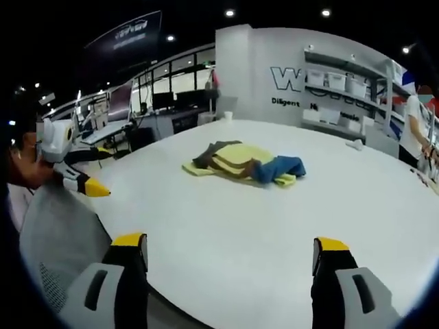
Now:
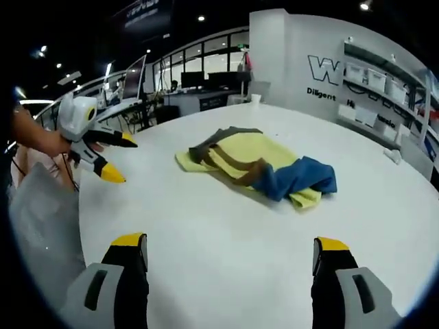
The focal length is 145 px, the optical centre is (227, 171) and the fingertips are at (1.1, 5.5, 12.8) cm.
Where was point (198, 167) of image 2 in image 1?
[206, 171]
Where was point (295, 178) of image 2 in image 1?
[276, 168]
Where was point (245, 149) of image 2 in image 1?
[238, 154]
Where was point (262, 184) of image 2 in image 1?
[257, 174]
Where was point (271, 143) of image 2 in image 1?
[254, 148]
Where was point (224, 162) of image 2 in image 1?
[226, 165]
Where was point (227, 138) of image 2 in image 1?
[221, 149]
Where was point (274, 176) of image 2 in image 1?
[264, 168]
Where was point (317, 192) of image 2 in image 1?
[292, 175]
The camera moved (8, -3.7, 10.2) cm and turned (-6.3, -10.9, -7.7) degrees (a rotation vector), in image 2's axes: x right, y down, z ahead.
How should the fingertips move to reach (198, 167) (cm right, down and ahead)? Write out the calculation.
Same point in image 1: (206, 171)
Lens distortion: small
Without the rotation = (206, 171) rotated by (6.3, 10.9, 7.7) degrees = (235, 154)
Parallax in x = 235 − 198 = 37 px
Pixels from centre = 235 − 227 = 8 px
Depth = (focal length × move right − pixels from centre × move ahead) / parallax = (145 × 8 − 8 × 10.2) / 37 = (1160 − 81.6) / 37 = 1078.4 / 37 = 29.1 cm
Right of the camera ≈ -6.0 cm
Down from the camera ≈ -0.8 cm
From the fingertips = (right, down, depth) − fingertips = (-6.0, -0.8, 29.1) − (1.1, 5.5, 12.8) = (-7.1, -6.3, 16.3) cm
Between the fingers? no
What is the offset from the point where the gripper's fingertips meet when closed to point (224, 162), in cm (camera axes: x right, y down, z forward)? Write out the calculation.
Same point in image 1: (226, 165)
Lens distortion: small
Without the rotation = (226, 165) rotated by (6.3, 10.9, 7.7) degrees = (256, 150)
Parallax in x = 256 − 224 = 32 px
Pixels from centre = 256 − 227 = 29 px
Depth = (focal length × move right − pixels from centre × move ahead) / parallax = (145 × 8 − 29 × 10.2) / 32 = (1160 − 295.8) / 32 = 864.2 / 32 = 27.0 cm
Right of the camera = (x − centre x) × depth / focal length = (224 − 227) × 27.0 / 145 = -0.6 cm
Down from the camera = (y − centre y) × depth / focal length = (162 − 171) × 27.0 / 145 = -1.7 cm
From the fingertips = (right, down, depth) − fingertips = (-0.6, -1.7, 27.0) − (1.1, 5.5, 12.8) = (-1.7, -7.2, 14.2) cm
Between the fingers? no
